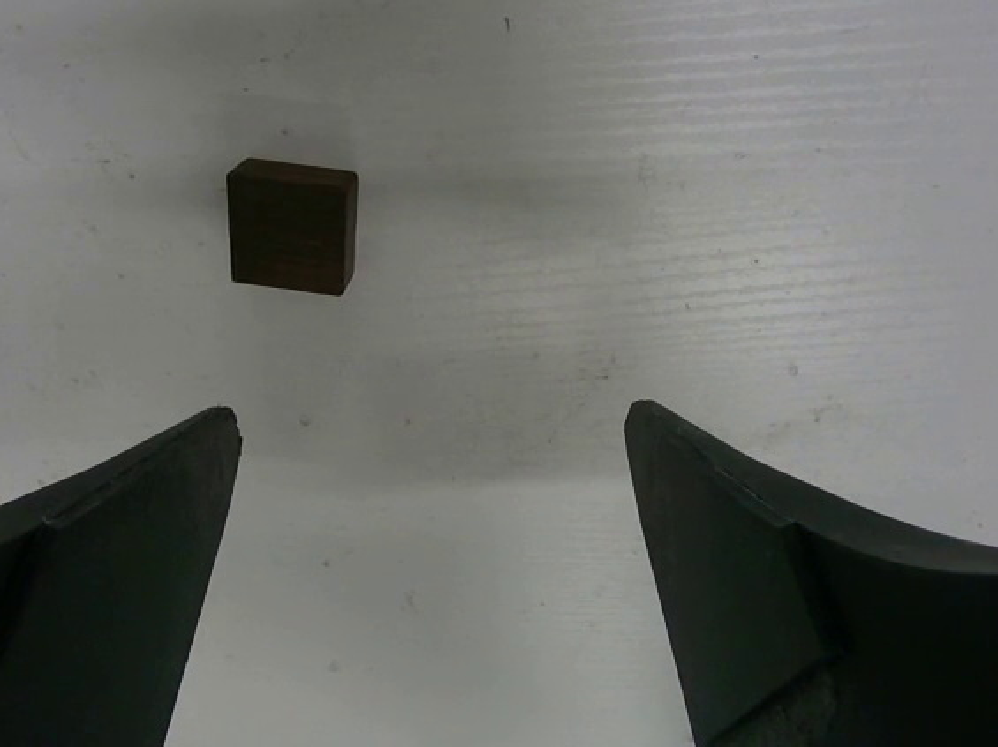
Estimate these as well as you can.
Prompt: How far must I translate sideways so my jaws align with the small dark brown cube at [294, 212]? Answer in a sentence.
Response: In the left-right direction, the small dark brown cube at [294, 212] is displaced from the claw by 3.4 cm to the left.

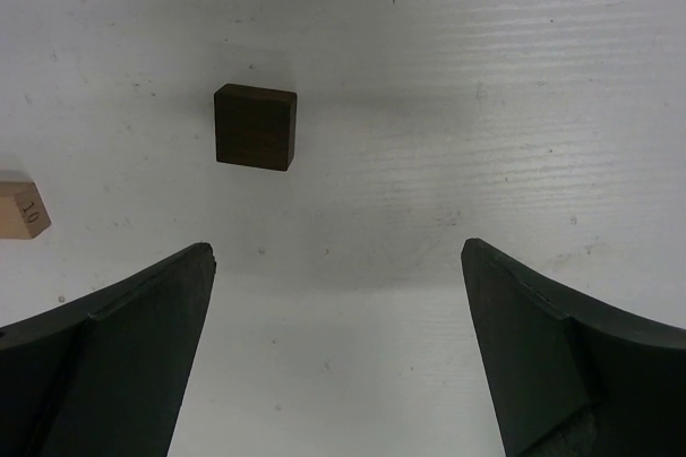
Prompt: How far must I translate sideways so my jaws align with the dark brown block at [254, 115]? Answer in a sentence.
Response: In the left-right direction, the dark brown block at [254, 115] is displaced from the claw by 3.2 cm to the left.

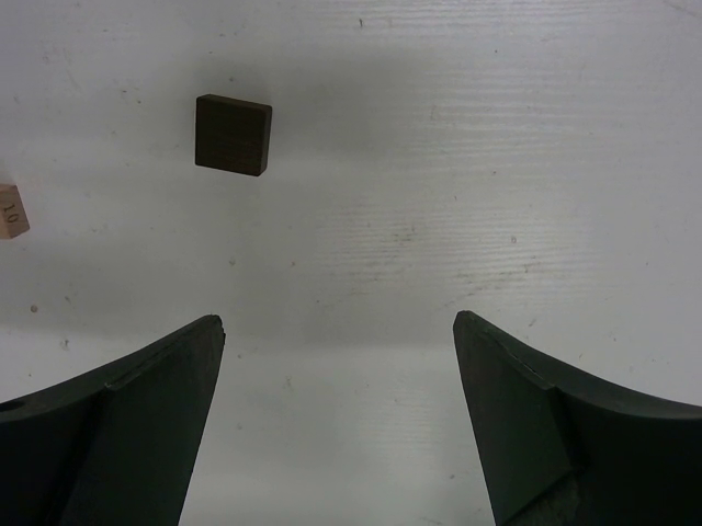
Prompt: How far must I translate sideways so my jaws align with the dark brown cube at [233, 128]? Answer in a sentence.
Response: In the left-right direction, the dark brown cube at [233, 128] is displaced from the claw by 4.6 cm to the left.

